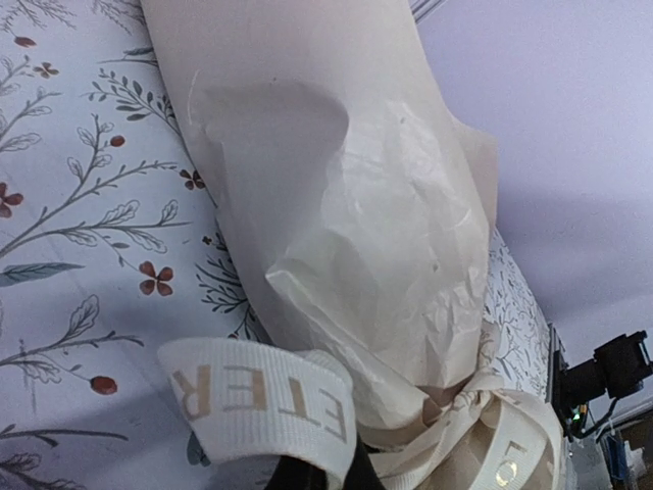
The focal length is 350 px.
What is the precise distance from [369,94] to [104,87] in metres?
0.13

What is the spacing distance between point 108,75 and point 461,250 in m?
0.18

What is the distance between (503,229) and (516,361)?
386 mm

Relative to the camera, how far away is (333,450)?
0.06 m

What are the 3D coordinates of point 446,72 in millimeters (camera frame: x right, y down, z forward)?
(269, -367, 672)

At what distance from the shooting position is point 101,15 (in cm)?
15.4

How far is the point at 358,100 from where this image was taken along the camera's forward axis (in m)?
0.10

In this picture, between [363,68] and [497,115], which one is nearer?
[363,68]

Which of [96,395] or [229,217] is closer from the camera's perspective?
[96,395]

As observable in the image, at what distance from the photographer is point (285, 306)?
0.11m

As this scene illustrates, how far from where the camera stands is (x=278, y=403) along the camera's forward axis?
61mm

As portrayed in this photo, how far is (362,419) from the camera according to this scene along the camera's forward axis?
11.0cm

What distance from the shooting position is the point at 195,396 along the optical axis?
6.2 cm

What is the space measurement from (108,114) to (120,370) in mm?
110

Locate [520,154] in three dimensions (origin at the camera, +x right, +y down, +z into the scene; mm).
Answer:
(395, -171, 607)

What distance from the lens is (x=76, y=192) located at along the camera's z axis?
0.10 m

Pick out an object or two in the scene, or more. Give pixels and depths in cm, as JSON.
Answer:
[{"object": "cream paper", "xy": [357, 235], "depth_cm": 10.2}]

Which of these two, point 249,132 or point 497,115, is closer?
point 249,132
